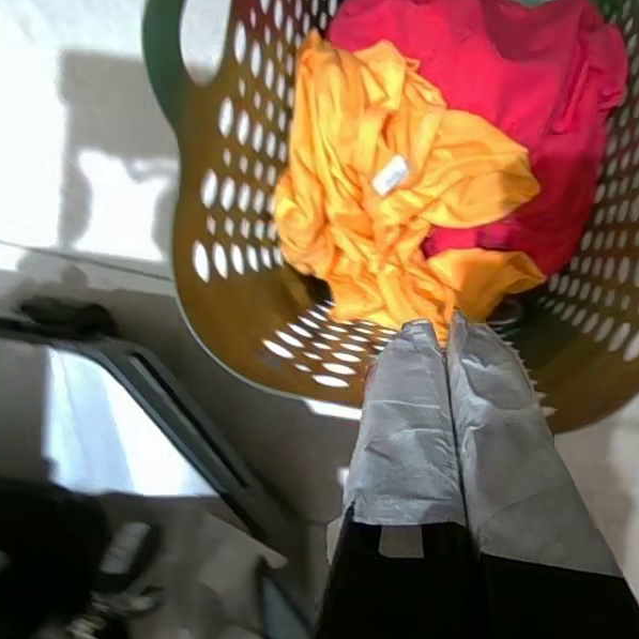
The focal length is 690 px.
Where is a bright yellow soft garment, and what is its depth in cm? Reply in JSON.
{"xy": [376, 123], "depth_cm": 45.5}
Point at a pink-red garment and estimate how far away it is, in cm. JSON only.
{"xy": [523, 64], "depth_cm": 47.1}
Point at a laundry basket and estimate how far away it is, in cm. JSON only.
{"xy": [594, 332], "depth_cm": 45.7}
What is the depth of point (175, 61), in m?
0.313
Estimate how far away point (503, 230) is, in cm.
52.2
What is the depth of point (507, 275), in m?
0.552
